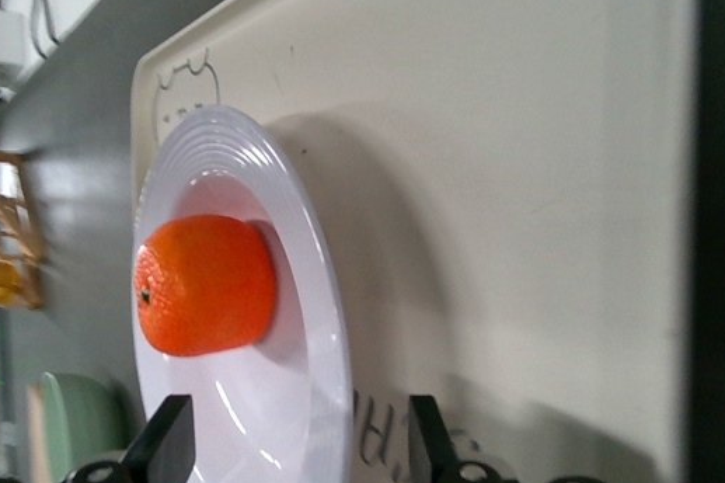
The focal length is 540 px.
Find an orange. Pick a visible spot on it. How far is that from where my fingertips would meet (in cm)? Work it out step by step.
Where the fingertips would meet: at (288, 432), depth ≈ 16.4 cm
Orange: at (205, 285), depth ≈ 23.5 cm
Forward = object depth − fingertip depth = 23.5 − 16.4 = 7.1 cm
Right of the fingertips ≈ -4.0 cm
Down from the fingertips ≈ -3.8 cm
Straight-line distance = √(forward² + right² + down²) = √(7.1² + (-4.0)² + (-3.8)²) = 9.0 cm
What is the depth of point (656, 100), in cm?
13.0
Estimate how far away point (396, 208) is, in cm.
20.3
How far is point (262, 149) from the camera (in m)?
0.202
